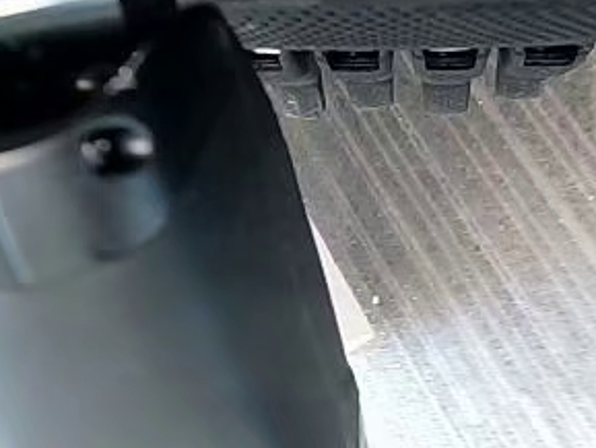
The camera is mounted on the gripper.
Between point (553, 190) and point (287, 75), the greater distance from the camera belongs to point (553, 190).
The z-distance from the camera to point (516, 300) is 23.3 inches.
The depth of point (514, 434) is 23.4 inches.
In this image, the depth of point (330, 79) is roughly 4.4 inches.
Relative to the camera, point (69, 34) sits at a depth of 2.2 inches.
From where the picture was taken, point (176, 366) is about 2.2 inches away.
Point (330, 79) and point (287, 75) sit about 0.5 inches from each other.
